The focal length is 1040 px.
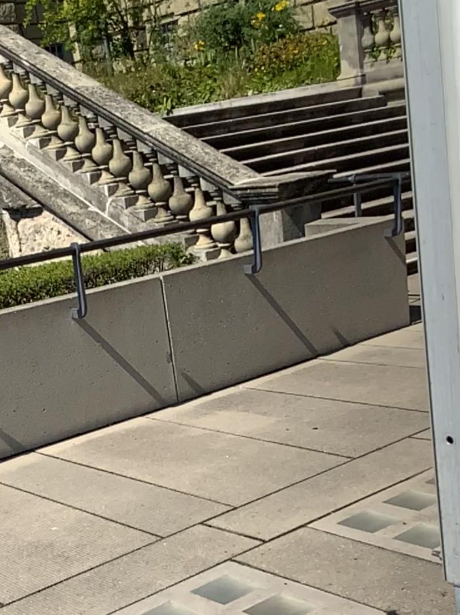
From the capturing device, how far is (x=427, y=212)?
228cm

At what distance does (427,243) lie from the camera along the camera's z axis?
7.64 ft

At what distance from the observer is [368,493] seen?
421 centimetres

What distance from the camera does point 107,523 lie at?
4260 mm

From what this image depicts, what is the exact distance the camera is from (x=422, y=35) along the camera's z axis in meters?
2.18

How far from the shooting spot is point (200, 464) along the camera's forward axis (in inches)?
194

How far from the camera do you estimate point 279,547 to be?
3789mm

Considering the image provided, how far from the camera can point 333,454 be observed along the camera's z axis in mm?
4803
